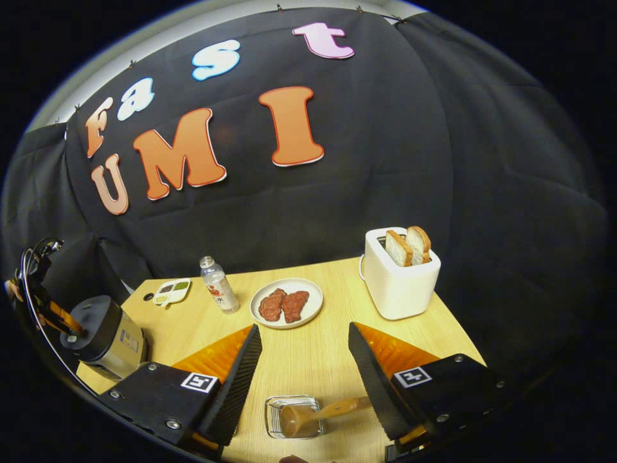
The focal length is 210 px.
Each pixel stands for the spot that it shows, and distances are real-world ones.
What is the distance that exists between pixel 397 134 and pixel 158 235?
3.314 ft

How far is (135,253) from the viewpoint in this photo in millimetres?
732

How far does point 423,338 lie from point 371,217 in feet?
1.552

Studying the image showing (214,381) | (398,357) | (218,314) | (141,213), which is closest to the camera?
(214,381)

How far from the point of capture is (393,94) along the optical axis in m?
0.507

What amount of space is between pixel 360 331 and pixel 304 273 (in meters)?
0.563

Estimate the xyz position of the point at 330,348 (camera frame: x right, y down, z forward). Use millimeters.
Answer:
(49, 279, 371)

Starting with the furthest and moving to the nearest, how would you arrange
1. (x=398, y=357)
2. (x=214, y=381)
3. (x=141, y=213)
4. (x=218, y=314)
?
(x=141, y=213)
(x=218, y=314)
(x=398, y=357)
(x=214, y=381)

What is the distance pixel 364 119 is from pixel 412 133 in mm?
175

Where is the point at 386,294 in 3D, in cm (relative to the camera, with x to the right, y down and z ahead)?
(16.2, 14.5, 38.6)

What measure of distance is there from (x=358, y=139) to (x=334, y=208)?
0.271 m

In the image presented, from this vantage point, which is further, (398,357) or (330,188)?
(330,188)

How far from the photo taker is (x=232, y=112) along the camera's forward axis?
1.732 feet

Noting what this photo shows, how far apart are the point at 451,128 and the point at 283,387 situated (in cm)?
98.6

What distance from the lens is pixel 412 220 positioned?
0.691 m

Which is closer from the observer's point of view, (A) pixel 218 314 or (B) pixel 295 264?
(A) pixel 218 314

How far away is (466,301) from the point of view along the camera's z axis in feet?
2.018

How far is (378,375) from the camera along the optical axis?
73 millimetres

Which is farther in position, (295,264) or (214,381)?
(295,264)

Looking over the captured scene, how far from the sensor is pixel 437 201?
2.143 ft

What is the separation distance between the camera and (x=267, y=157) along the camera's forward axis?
0.604 meters

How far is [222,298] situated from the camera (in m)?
0.500

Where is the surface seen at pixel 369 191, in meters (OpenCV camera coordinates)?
(0.201, -0.151, 0.650)
